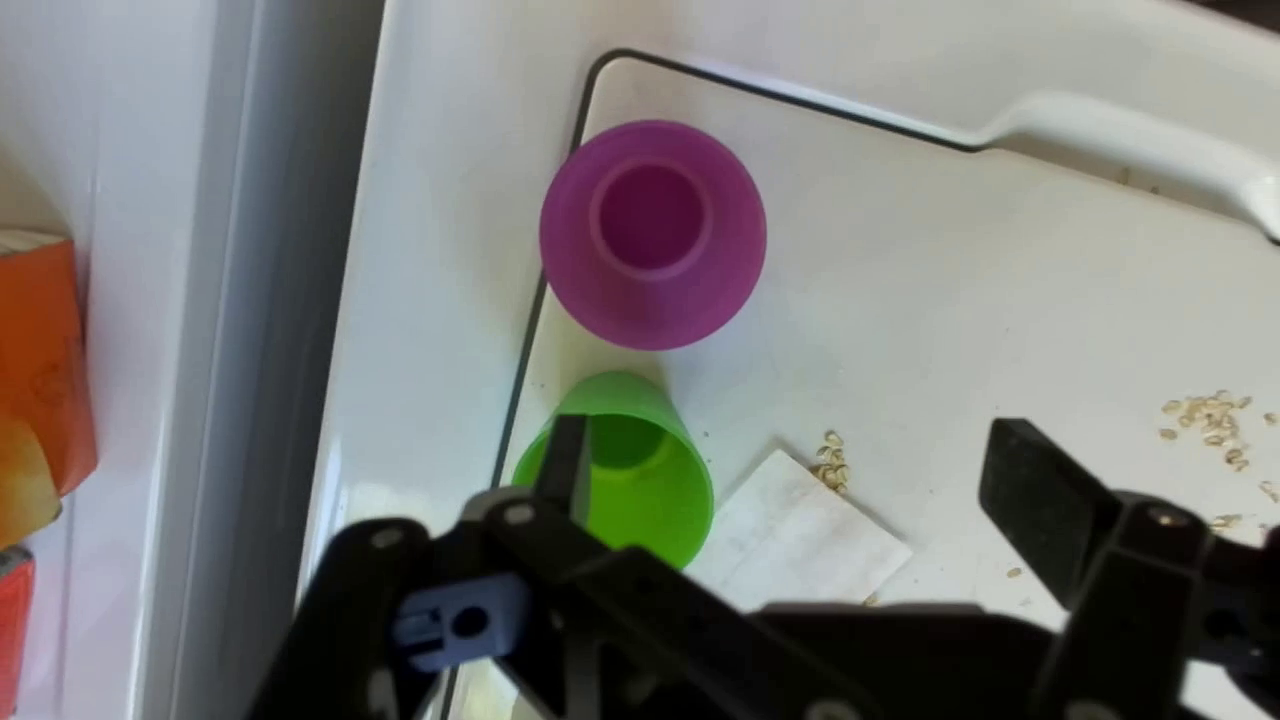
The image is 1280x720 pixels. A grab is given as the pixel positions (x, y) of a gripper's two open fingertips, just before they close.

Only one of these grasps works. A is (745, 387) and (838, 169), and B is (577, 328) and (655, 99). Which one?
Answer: B

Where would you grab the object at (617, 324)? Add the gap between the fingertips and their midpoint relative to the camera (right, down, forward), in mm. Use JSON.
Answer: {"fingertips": [[554, 303], [746, 154]], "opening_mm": 90, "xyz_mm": [1, -49, 273]}

